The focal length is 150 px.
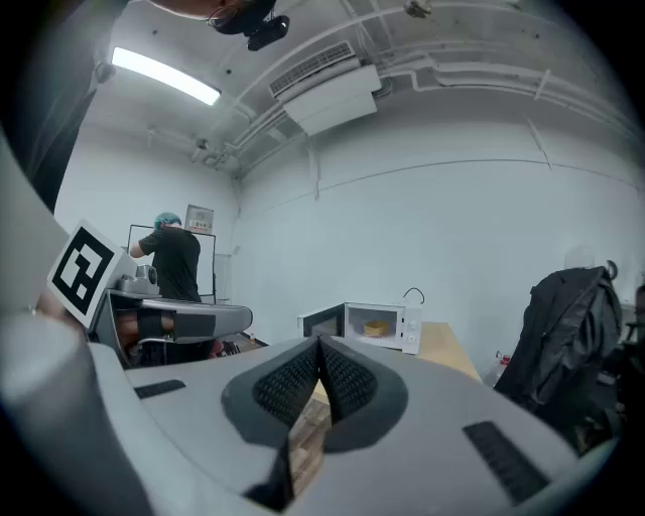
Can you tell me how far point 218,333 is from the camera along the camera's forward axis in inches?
4.66

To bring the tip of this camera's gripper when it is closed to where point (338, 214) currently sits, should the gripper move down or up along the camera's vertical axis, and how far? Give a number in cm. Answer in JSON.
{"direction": "up", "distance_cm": 49.4}

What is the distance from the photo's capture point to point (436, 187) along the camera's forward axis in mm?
1046

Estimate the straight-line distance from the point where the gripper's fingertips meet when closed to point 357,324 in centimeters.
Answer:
92.0

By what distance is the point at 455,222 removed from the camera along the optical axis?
97.8 centimetres

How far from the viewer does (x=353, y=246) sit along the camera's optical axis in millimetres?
1402

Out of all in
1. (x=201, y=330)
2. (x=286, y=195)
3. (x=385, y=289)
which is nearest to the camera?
(x=201, y=330)

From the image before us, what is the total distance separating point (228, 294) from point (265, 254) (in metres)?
1.015

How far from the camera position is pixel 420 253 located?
1116mm

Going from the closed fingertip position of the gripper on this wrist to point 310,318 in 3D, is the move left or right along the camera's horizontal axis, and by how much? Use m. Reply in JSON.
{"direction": "left", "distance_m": 0.042}

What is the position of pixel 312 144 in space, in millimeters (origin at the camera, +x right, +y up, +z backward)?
(-124, 1419, -1643)

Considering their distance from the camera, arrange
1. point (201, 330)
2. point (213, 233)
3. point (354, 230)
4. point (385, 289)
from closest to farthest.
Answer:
point (201, 330) < point (385, 289) < point (354, 230) < point (213, 233)

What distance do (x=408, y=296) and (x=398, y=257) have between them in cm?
34.0

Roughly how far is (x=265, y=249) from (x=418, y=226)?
1797mm

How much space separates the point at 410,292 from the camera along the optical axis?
1.141 metres

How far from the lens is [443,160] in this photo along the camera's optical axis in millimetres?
996

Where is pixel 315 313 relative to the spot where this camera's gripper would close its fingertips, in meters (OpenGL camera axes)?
(-0.022, -0.182, -0.511)

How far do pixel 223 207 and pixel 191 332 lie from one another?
2.777 metres

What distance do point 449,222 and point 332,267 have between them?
3.686 ft

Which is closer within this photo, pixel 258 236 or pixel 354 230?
pixel 354 230

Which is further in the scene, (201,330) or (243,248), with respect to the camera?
(243,248)

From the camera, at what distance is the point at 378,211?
1296mm

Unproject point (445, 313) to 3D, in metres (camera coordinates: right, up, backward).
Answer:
(0.989, -0.449, -0.988)

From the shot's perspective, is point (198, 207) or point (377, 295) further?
point (198, 207)

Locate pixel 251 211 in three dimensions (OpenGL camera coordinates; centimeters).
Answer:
(-112.1, 73.9, -220.8)

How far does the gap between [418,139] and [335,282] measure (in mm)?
1640

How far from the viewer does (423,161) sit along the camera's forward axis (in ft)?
3.567
